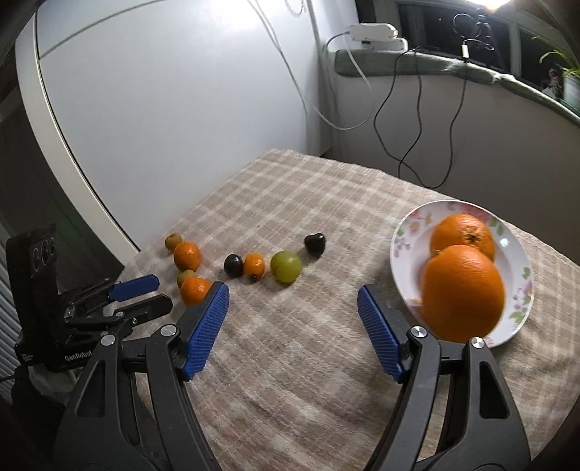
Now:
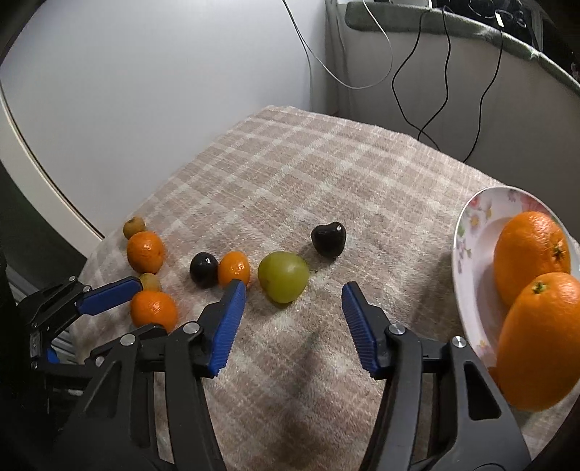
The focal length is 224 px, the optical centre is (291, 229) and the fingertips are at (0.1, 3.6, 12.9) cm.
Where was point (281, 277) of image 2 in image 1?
[283, 265]
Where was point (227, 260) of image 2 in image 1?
[250, 257]
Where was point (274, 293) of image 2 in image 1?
[280, 276]
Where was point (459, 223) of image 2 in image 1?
[399, 228]
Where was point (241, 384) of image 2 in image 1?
[258, 334]
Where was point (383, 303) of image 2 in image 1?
[350, 281]
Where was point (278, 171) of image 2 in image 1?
[282, 202]
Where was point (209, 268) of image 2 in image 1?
[237, 264]
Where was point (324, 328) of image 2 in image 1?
[312, 297]
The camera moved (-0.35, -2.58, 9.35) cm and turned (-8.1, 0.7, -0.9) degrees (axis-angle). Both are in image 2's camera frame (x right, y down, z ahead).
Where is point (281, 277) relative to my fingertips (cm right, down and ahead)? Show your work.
Match in image 1: (283, 265)
Lens distortion: small
Without the rotation = (283, 265) rotated by (8.1, -0.7, 0.9) degrees = (280, 233)
Disparity in y = 233 − 277 = -44 px
Pixels from centre = 233 − 229 = 4 px
Depth = (focal length × move down − pixels from centre × move ahead) ÷ disparity = (224 × (-2.58) − 4 × 9.35) ÷ (-44) = (-577.92 − 37.4) ÷ (-44) = -615.32 ÷ (-44) = 14.0 cm
Right of the camera = (x − centre x) × depth ÷ focal length = (281 − 291) × 14.0 ÷ 224 = -0.6 cm
Down from the camera = (y − centre y) × depth ÷ focal length = (277 − 229) × 14.0 ÷ 224 = 3.0 cm
From the fingertips = (right, down, depth) − fingertips = (-0.6, 3.0, 14.0) − (0.1, 3.6, 12.9) = (-0.7, -0.6, 1.1) cm
If I closed now, would that point be between the fingertips? maybe
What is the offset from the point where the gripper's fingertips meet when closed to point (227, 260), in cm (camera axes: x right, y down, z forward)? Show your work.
Match in image 1: (250, 257)
Lens distortion: small
Without the rotation = (250, 257) rotated by (8.1, -0.7, 0.9) degrees = (247, 225)
Disparity in y = 225 − 260 = -35 px
Pixels from centre = 225 − 229 = -4 px
Depth = (focal length × move down − pixels from centre × move ahead) ÷ disparity = (224 × (-2.58) − (-4) × 9.35) ÷ (-35) = (-577.92 − (-37.4)) ÷ (-35) = -540.52 ÷ (-35) = 15.4 cm
Right of the camera ≈ -4.6 cm
Down from the camera ≈ 2.2 cm
From the fingertips = (right, down, depth) − fingertips = (-4.6, 2.2, 15.4) − (0.1, 3.6, 12.9) = (-4.7, -1.4, 2.5) cm
If I closed now, would that point be between the fingertips? no
